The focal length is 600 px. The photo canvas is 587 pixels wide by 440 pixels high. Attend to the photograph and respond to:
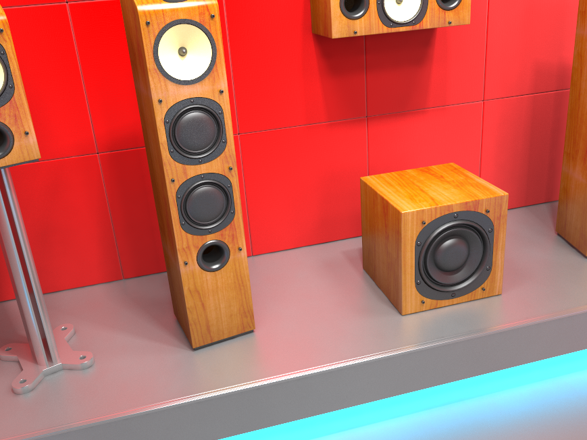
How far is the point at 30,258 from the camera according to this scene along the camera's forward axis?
65.3 inches

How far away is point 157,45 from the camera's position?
1.47 m

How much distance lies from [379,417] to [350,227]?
32.8 inches

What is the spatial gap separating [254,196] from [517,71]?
117 centimetres

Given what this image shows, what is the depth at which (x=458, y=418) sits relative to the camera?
72.0 inches

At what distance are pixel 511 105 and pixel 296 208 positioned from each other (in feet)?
3.21

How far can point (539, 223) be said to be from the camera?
2.47 m

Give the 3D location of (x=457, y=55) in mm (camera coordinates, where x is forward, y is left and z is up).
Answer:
(2298, -633, 637)

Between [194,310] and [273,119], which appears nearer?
[194,310]

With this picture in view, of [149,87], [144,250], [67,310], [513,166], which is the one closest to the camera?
[149,87]

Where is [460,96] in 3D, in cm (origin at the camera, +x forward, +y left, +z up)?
(236, -66, 49)

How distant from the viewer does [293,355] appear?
1.77m

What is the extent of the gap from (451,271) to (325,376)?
21.6 inches

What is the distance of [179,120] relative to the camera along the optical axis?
156 centimetres

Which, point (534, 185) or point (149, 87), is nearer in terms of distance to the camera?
point (149, 87)

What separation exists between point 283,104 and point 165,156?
28.7 inches

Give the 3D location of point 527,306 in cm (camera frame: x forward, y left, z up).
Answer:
(192, -75, -28)

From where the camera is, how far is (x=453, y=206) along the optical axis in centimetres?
181

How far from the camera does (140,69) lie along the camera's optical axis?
1565mm

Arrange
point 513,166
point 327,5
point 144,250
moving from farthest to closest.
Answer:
point 513,166 → point 144,250 → point 327,5

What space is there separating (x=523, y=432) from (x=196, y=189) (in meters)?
1.18

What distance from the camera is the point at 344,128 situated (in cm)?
229
